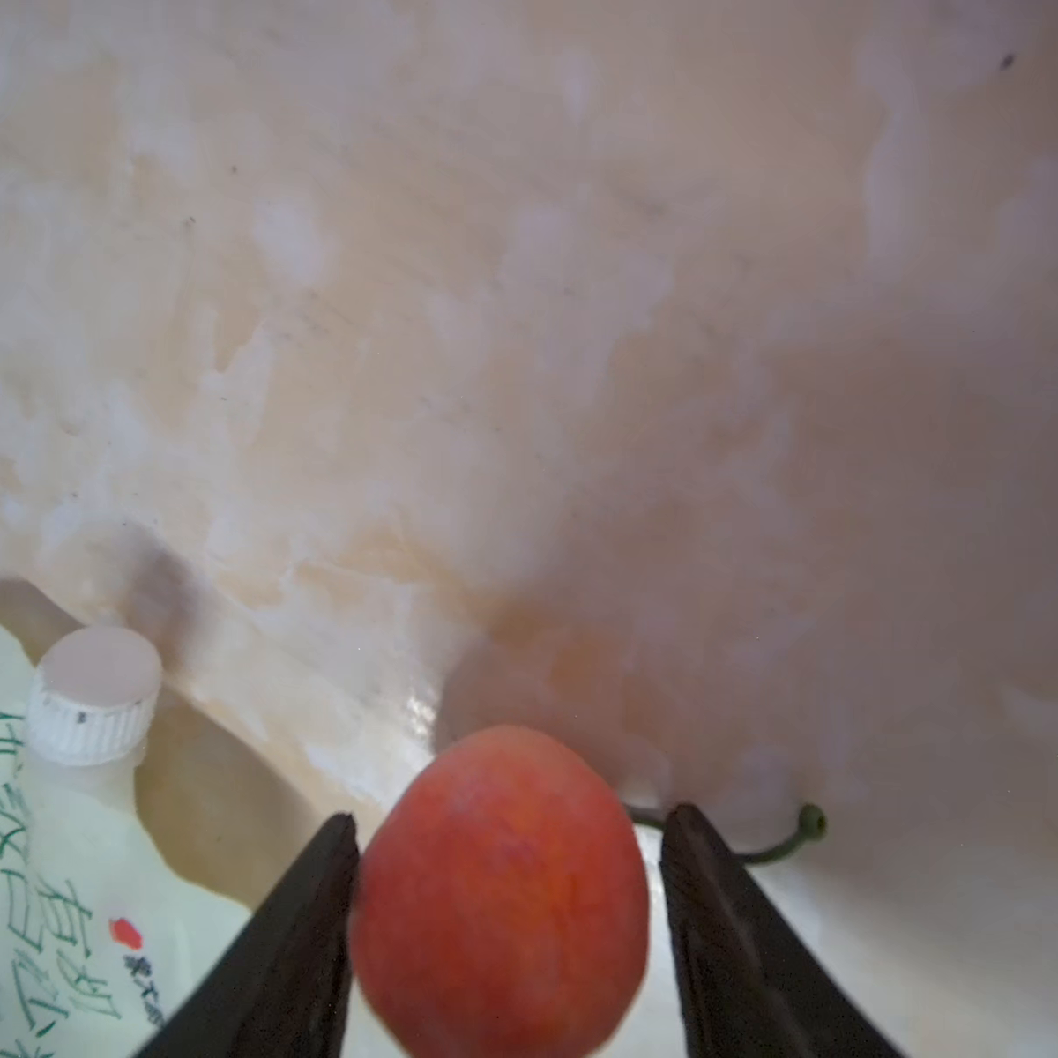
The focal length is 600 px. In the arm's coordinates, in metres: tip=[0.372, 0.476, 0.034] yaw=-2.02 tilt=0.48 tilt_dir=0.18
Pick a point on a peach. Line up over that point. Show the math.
Peach: pixel (495, 935)
Going straight down, the gripper lands at: (505, 842)
Gap right in the picture ~ 0.007 m
Gap up in the picture ~ 0.007 m (measured in the arm's xy plane; from this camera angle, the point appears below the landing spot)
Picture right, in the arm's axes = (cos(yaw), sin(yaw)) = (cos(-2.02), sin(-2.02)) = (-0.434, -0.901)
Picture up, in the arm's axes = (-sin(yaw), cos(yaw)) = (0.901, -0.434)
Move = gap right * picture right + gap up * picture up = 0.007 * (-0.434, -0.901) + 0.007 * (0.901, -0.434) = (0.003, -0.009) m
Goal = tip + move = (0.372, 0.476) + (0.003, -0.009) = (0.375, 0.467) m
Distance to move = sqrt(0.003**2 + (-0.009)**2) = 0.009 m
Lined up before the move (within 0.02 m)? 0.009 < 0.02, so yes
